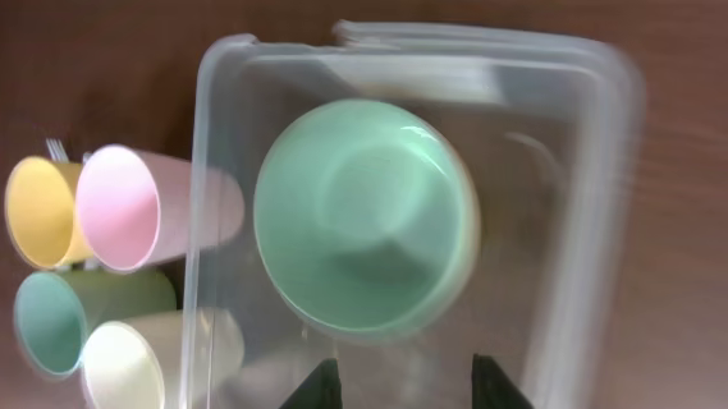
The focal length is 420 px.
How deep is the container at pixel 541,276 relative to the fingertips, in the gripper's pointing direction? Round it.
5 inches
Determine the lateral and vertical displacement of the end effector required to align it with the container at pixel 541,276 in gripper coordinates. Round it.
Right by 3 inches; down by 2 inches
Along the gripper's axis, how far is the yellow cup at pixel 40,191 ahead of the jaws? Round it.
9 inches
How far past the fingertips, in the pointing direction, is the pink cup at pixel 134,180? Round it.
8 inches
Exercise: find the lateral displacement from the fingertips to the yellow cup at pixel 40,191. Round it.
Left by 11 inches
